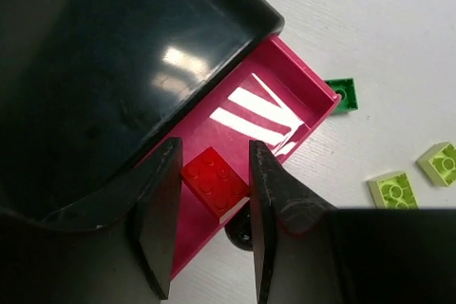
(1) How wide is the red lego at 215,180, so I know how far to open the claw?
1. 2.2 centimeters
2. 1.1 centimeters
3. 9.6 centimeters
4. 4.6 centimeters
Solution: 1
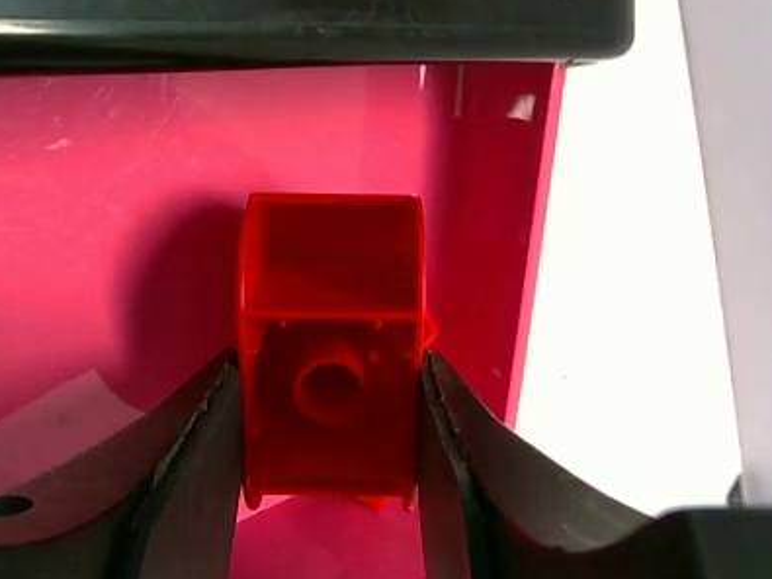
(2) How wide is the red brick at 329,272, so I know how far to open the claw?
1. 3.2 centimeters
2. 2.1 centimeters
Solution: 1
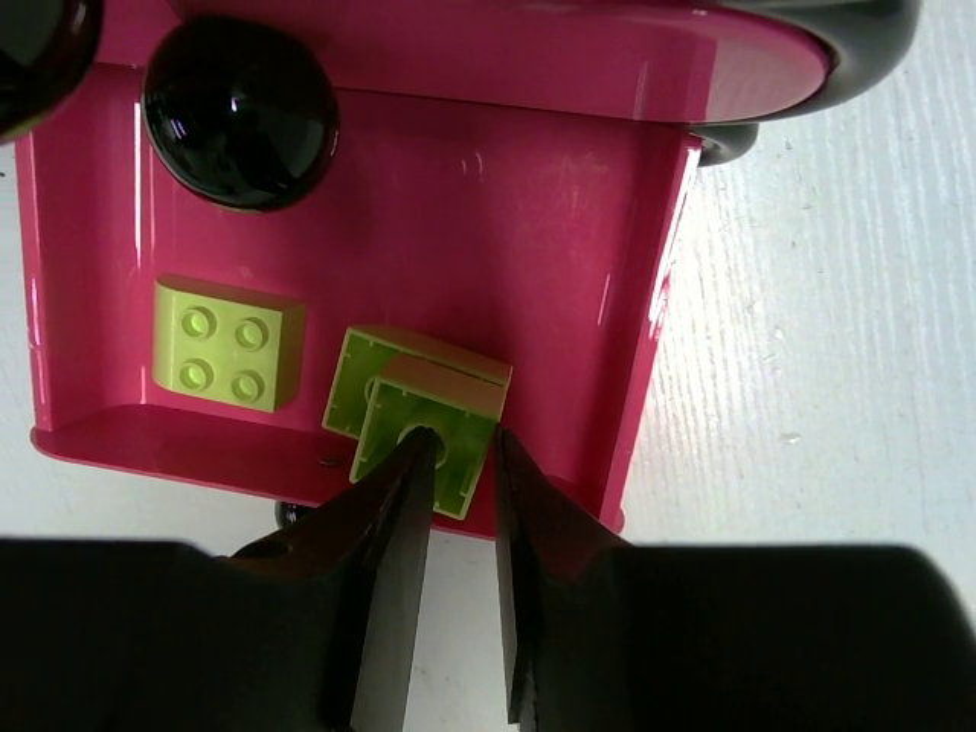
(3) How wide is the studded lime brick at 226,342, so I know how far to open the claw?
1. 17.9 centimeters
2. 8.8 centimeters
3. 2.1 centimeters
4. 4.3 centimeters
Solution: 4
